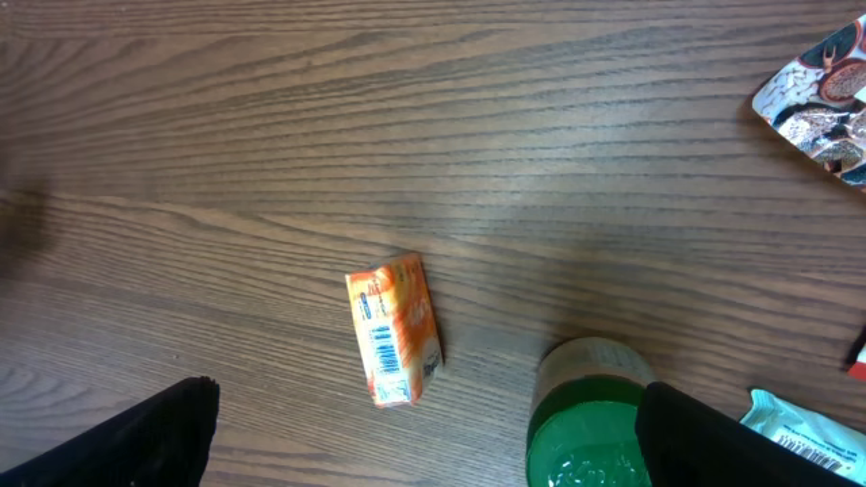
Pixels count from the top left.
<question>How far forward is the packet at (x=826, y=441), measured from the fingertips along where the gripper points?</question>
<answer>about 7.5 centimetres</answer>
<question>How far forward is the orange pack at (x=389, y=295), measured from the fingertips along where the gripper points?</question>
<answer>about 12.1 centimetres</answer>
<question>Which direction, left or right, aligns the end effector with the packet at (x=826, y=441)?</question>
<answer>right</answer>
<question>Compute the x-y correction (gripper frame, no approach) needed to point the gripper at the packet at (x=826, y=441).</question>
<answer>right: 18.4 centimetres, down: 9.7 centimetres</answer>
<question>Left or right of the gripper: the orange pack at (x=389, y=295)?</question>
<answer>left</answer>
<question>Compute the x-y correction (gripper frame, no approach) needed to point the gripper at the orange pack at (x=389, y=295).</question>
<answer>left: 2.1 centimetres, down: 4.7 centimetres</answer>
